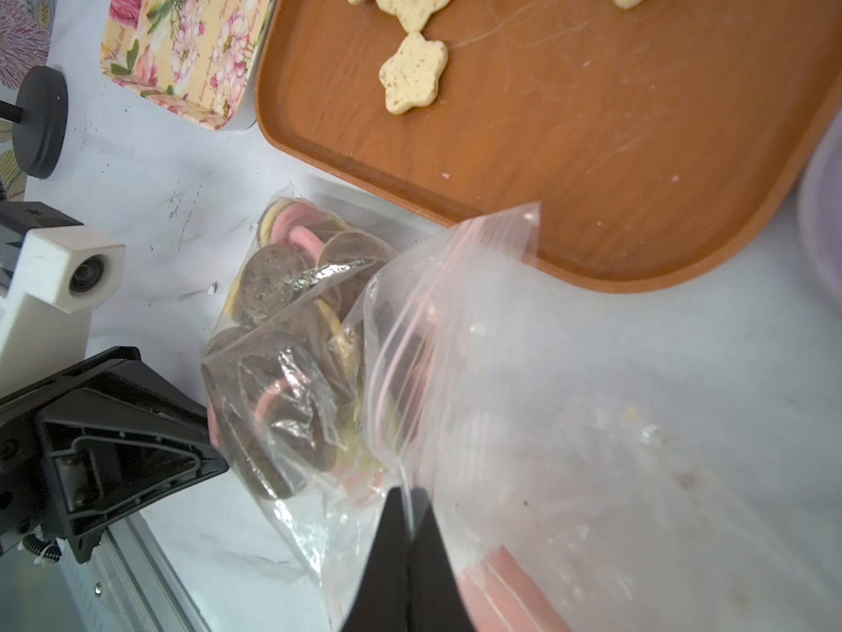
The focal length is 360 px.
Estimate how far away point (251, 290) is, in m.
0.148
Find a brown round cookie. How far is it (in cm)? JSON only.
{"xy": [266, 288], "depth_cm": 14.6}
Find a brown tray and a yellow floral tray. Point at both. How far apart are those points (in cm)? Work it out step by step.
Brown tray: pixel (650, 117), depth ≈ 11.1 cm
Yellow floral tray: pixel (177, 48), depth ≈ 26.0 cm
Offset in the image plane ≈ 26.9 cm
Depth offset = 26.0 − 11.1 = 14.9 cm
Total distance = √(offset in the image plane² + depth offset²) = √(26.9² + 14.9²) = 30.8 cm
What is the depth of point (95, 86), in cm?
34.3
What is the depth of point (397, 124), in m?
0.160
